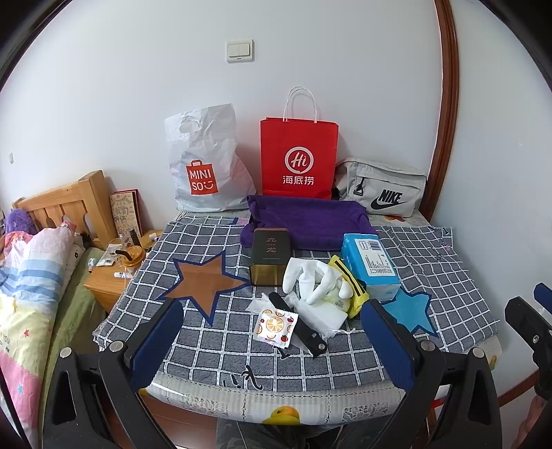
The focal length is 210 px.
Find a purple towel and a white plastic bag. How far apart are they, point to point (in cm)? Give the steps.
Purple towel: at (317, 225), depth ≈ 59.5 cm
White plastic bag: at (211, 180), depth ≈ 54.9 cm
Offset in the image plane ≈ 31.8 cm
Depth offset = 59.5 - 54.9 = 4.6 cm
Straight-line distance = sqrt(offset in the image plane^2 + depth offset^2) = sqrt(31.8^2 + 4.6^2) = 32.1 cm
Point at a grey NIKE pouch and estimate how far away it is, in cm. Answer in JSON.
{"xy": [386, 189], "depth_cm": 61.5}
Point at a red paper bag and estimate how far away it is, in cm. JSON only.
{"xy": [297, 150], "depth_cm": 57.9}
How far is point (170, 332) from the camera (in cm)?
8.9
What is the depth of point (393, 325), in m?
0.078
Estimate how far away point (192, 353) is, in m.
0.294
